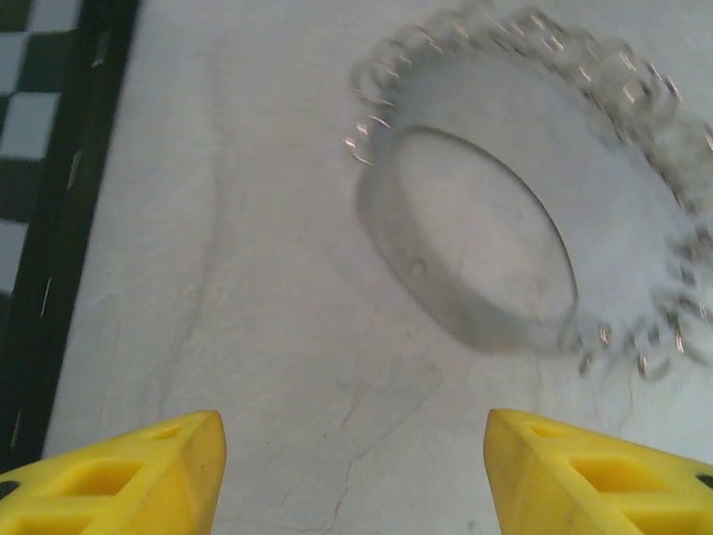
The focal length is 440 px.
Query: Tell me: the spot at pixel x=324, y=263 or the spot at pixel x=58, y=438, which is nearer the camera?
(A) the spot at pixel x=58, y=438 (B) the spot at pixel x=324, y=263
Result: (B)
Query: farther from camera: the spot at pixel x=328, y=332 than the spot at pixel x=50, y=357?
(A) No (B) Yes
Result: (A)
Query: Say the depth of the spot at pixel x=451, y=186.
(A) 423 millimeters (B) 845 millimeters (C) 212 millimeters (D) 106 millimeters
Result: (C)
